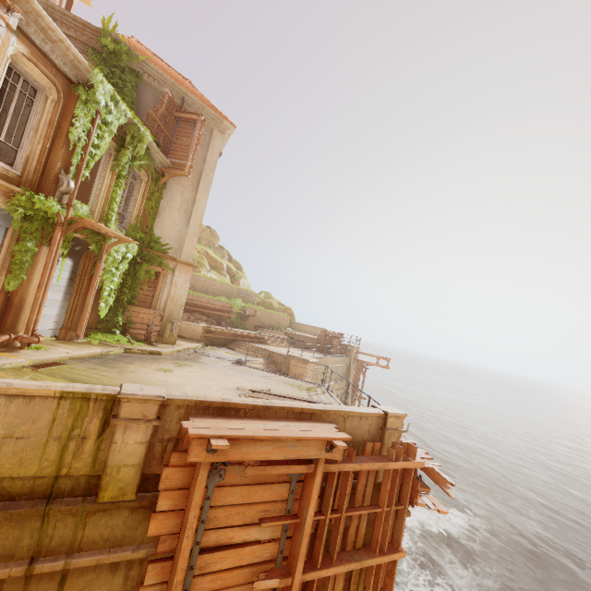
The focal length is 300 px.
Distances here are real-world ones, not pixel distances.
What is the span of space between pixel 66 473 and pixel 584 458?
64392 mm

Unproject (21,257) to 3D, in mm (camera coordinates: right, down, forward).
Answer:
(-8129, -1138, 8773)

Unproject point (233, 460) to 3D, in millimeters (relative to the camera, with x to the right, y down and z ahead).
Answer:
(-919, 2430, 4355)

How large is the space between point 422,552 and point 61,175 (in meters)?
22.5

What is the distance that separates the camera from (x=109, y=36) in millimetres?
12578

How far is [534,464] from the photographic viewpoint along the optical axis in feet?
117

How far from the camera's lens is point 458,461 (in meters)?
30.9

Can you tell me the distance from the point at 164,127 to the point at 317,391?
47.7 feet

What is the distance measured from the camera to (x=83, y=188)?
56.5ft

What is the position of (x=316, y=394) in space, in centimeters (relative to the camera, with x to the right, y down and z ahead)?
(85, 408, 1216)

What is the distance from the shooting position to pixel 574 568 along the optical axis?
17156mm

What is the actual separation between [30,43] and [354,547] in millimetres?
14842

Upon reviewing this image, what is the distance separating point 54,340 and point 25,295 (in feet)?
8.52

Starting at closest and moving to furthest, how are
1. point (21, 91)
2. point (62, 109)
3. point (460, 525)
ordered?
point (21, 91), point (62, 109), point (460, 525)

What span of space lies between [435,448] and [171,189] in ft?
120

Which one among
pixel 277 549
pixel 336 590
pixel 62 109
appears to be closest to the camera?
pixel 277 549

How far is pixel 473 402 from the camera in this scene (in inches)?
3108

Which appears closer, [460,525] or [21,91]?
[21,91]

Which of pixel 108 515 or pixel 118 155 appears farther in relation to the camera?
pixel 118 155

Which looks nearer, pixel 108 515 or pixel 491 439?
pixel 108 515

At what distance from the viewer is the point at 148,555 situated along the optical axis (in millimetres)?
4281

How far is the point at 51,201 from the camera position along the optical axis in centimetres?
913

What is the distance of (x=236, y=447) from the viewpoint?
438 centimetres
